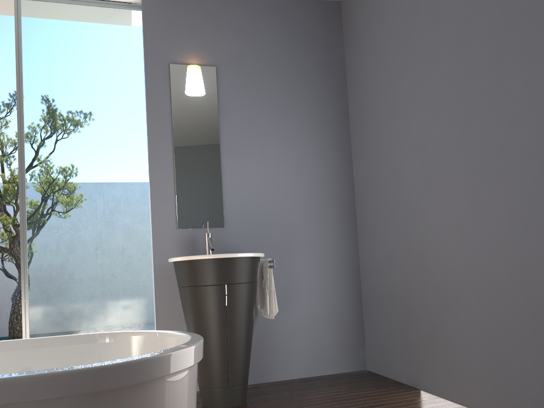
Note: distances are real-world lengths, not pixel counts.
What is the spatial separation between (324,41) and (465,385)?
2.92 m

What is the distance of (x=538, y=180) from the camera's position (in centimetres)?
228

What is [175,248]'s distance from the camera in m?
3.60

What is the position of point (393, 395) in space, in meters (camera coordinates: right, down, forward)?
(0.79, 1.24, 3.07)

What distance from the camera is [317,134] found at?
408 cm

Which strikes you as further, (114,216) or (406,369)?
(114,216)

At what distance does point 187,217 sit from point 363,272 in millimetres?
1493

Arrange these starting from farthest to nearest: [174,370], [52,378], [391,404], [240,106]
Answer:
1. [240,106]
2. [391,404]
3. [174,370]
4. [52,378]

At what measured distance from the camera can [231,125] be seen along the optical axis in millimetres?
3878

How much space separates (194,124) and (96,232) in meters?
1.10

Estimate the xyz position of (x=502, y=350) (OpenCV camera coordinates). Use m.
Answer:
(1.20, 0.76, 2.48)

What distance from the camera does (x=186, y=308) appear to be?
3075 mm

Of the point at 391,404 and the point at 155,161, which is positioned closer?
the point at 391,404

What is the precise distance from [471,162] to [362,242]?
140 cm

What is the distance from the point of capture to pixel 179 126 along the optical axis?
374 cm

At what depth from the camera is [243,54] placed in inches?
157

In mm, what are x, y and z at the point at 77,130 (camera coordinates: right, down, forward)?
(-1447, -544, 3651)

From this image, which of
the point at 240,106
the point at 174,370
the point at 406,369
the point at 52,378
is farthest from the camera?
the point at 240,106

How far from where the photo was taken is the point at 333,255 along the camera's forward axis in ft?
13.0

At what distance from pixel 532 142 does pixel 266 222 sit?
2028 millimetres

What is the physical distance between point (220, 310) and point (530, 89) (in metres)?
2.06

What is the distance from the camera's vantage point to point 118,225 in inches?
143
